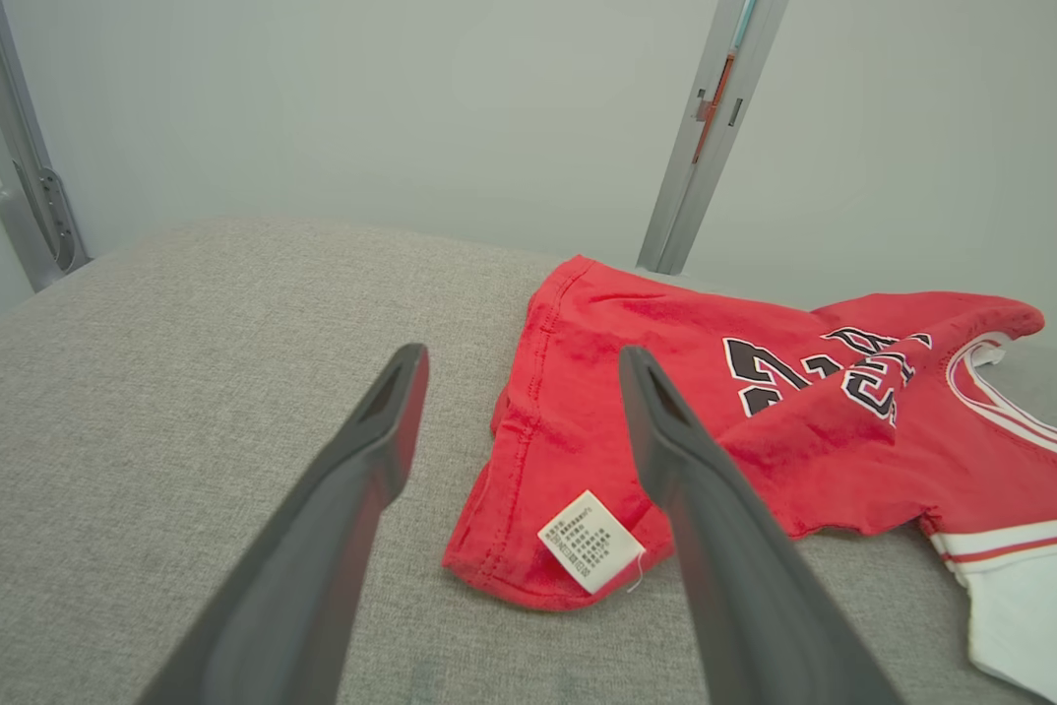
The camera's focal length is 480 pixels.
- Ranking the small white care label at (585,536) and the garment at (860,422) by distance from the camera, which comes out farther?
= garment
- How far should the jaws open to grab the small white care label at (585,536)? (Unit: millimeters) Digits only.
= 31
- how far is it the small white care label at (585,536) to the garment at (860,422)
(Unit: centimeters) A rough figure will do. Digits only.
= 19
